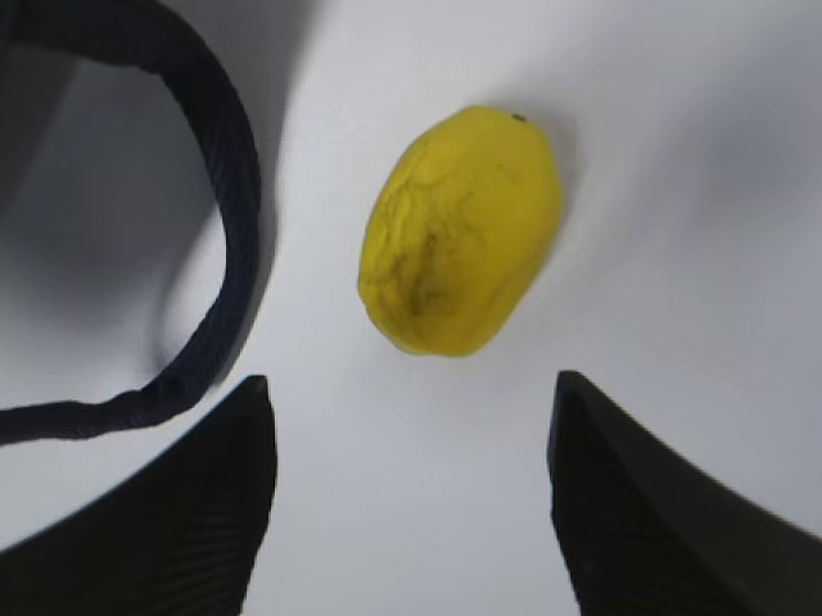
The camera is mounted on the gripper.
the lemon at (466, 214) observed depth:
14.8cm
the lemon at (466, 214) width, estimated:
4.5cm
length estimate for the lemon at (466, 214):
6.6cm
